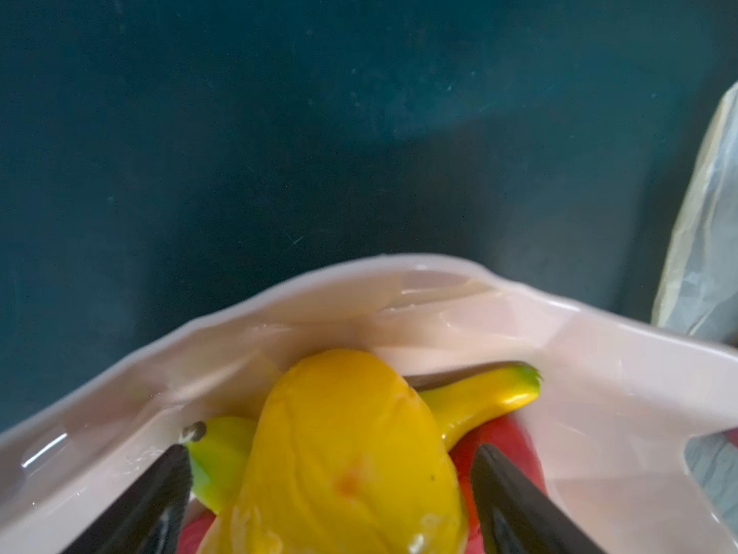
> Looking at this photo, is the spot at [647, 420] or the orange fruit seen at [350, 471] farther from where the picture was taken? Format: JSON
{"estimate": "spot at [647, 420]"}
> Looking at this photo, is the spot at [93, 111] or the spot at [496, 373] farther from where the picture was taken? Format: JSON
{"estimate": "spot at [496, 373]"}
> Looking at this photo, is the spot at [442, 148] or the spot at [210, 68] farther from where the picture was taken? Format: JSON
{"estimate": "spot at [442, 148]"}
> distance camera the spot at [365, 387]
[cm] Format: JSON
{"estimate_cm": 9.1}
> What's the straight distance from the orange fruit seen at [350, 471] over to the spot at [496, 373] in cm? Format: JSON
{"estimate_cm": 6.6}
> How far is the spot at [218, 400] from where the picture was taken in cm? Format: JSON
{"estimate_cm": 11.0}
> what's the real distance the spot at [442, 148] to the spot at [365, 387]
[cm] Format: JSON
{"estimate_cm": 7.9}
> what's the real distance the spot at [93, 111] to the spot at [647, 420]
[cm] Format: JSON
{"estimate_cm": 19.4}
